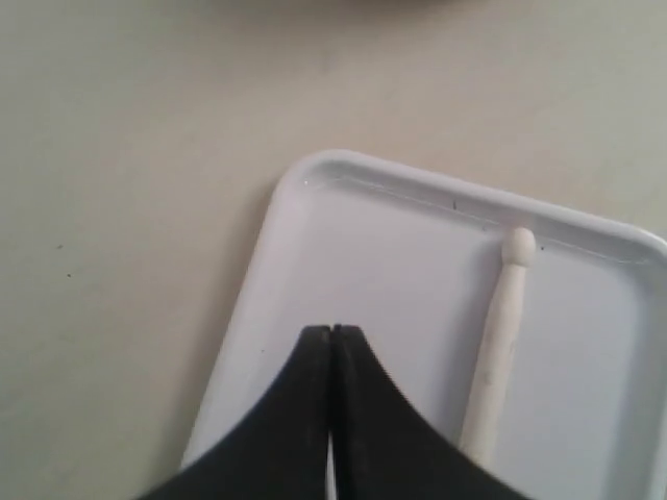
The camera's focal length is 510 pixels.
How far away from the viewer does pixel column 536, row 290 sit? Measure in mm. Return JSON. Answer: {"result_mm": 245}
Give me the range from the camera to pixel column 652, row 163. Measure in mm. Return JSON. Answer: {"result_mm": 253}
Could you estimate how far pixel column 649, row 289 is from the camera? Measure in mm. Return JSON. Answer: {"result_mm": 237}
